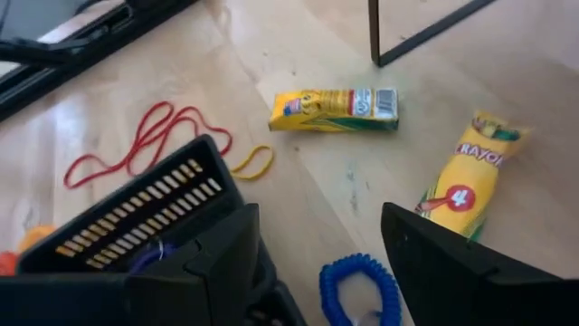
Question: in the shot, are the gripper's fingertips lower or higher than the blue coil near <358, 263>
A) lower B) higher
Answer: B

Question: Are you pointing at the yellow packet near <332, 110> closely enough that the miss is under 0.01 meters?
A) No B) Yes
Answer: A

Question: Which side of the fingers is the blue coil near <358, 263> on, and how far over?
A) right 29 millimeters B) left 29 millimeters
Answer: A

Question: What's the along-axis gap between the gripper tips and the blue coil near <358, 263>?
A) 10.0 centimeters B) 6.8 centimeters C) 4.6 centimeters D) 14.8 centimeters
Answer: C

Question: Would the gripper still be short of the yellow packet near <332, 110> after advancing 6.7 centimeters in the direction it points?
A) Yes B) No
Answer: A

